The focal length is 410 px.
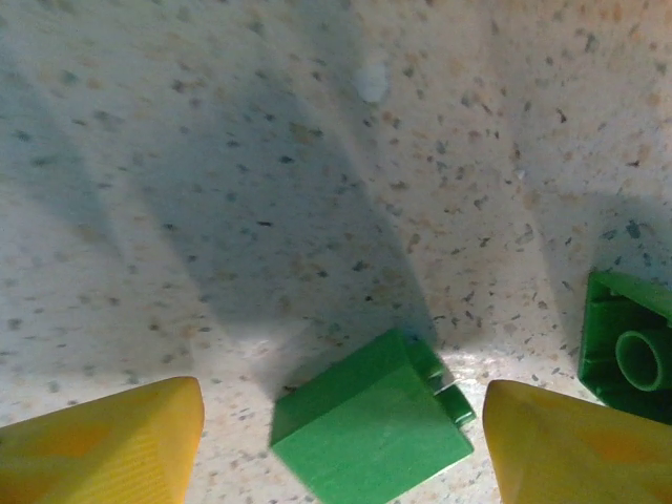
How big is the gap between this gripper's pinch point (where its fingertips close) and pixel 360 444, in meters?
0.011

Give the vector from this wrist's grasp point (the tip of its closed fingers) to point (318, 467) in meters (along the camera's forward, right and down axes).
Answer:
(0.002, -0.005, 0.016)

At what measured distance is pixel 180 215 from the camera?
0.299 ft

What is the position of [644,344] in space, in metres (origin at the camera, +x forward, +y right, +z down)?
(0.091, 0.069, 0.021)

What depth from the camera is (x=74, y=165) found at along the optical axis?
87 millimetres

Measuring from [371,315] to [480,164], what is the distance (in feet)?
0.143

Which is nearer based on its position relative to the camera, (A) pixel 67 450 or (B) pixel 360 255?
(A) pixel 67 450

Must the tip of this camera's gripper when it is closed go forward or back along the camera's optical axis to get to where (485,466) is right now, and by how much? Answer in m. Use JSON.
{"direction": "forward", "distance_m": 0.024}

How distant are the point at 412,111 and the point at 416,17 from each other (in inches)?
0.72

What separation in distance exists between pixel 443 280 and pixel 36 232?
0.094 metres

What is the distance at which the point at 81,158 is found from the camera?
0.086 m

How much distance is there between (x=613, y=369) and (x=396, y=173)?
0.245 feet

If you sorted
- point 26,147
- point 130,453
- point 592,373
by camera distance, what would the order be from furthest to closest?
point 592,373 > point 26,147 > point 130,453

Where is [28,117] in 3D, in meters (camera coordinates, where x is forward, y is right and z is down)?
(0.083, -0.063, -0.028)

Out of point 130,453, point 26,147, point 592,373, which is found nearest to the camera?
point 130,453

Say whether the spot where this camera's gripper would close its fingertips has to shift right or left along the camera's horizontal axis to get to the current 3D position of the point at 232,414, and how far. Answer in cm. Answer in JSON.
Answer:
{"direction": "left", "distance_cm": 2.8}

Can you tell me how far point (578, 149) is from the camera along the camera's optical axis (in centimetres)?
9.2

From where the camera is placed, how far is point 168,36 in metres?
0.081

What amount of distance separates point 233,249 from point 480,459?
91 millimetres

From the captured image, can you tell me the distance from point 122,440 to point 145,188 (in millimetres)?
51

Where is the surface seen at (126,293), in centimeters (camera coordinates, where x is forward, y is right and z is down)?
(9.6, -4.9, 1.0)

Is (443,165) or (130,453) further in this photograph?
(443,165)

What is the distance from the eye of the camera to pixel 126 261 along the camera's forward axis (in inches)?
3.68

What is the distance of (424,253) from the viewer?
0.097 metres

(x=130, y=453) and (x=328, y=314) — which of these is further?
(x=328, y=314)

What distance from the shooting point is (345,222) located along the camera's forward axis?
94mm

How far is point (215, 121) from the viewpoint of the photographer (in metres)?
0.086
